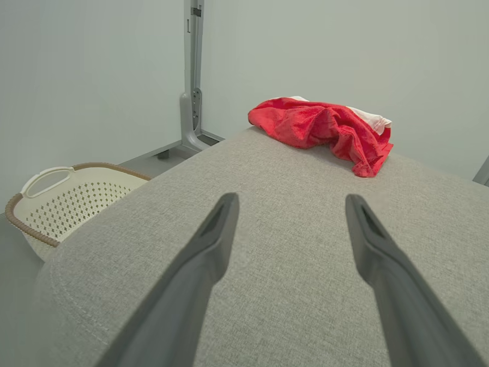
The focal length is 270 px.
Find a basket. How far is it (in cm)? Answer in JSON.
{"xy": [47, 213], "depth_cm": 58.9}
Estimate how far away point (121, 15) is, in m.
0.60
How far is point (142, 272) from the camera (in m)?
0.22
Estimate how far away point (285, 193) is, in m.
0.32
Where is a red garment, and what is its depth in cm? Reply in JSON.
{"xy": [307, 124], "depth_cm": 41.3}
